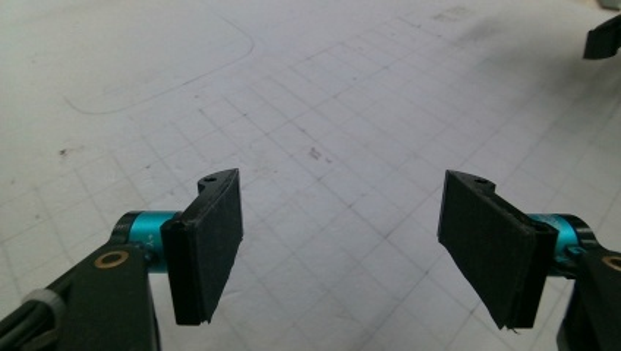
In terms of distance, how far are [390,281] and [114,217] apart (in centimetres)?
13.8

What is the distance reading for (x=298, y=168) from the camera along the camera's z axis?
0.184m

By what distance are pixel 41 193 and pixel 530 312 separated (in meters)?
0.212

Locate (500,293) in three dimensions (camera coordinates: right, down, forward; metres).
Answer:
(0.044, 0.027, 0.073)

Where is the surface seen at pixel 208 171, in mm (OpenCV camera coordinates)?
(-57, -2, 179)

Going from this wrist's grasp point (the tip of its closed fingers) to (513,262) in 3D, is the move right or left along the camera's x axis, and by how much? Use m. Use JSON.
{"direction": "right", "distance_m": 0.035}

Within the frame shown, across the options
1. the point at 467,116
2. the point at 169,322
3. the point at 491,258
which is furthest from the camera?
the point at 467,116

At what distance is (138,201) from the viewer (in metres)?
0.165

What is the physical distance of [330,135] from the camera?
20.3cm

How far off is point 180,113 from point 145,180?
57 mm

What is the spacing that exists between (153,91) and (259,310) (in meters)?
0.170

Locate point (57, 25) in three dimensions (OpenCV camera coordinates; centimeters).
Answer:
(-21.7, -12.9, 27.1)

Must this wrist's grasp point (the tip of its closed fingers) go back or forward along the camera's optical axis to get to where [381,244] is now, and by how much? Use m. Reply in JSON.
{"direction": "forward", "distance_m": 0.043}

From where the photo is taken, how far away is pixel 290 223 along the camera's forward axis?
0.161 metres

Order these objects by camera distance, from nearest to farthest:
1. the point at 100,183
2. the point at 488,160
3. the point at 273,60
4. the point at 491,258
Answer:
1. the point at 491,258
2. the point at 100,183
3. the point at 488,160
4. the point at 273,60

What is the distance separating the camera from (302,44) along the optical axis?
0.271m

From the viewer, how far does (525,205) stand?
0.176 meters

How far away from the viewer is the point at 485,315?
13.8cm

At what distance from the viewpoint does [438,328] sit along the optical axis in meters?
0.133

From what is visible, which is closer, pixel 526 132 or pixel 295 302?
pixel 295 302

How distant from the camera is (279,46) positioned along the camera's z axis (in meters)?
0.267

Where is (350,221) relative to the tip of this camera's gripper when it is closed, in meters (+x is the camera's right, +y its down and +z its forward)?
(0.011, 0.016, 0.050)

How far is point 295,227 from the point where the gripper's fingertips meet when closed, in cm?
5.3

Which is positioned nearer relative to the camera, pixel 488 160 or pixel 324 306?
pixel 324 306

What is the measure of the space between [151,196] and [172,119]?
61 mm

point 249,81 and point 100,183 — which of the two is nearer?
point 100,183

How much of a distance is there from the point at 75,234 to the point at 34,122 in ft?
0.319
